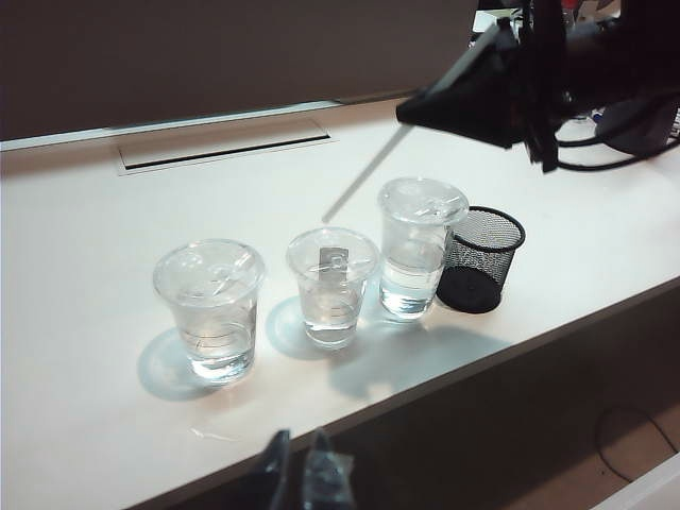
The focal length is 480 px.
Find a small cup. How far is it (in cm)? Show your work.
Pixel: (332, 259)
Opposite edges: (307, 332), (341, 228)
Size in pixels = √((341 − 307)² + (332 − 228)²) = 109 px
True size ≈ 11.9 cm
Depth = focal length × true size ÷ size in pixels = 480 × 11.9 ÷ 109 = 52.4 cm
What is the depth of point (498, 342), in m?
0.552
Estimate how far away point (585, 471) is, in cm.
121.5
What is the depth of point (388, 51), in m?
1.042
